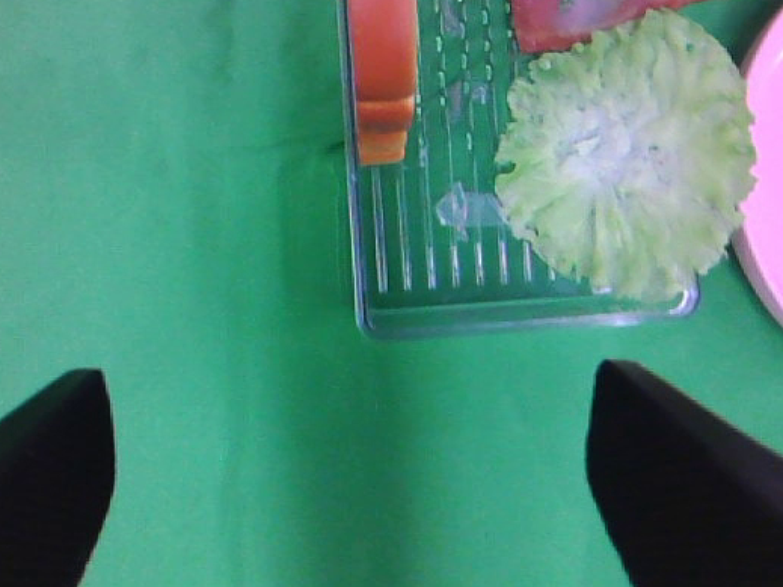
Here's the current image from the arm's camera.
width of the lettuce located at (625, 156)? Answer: My estimate is 105 mm.
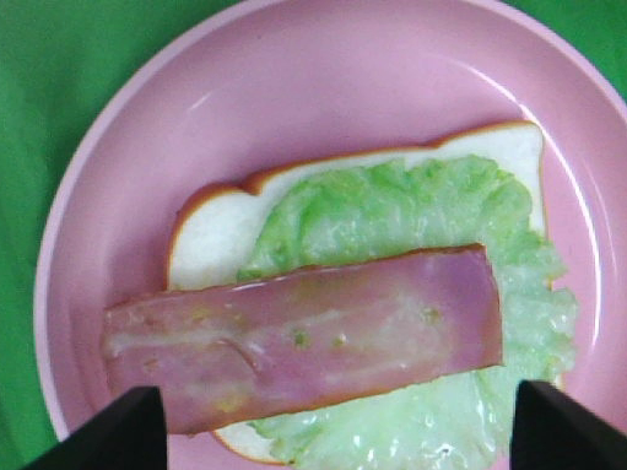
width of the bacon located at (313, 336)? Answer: My estimate is 43 mm.
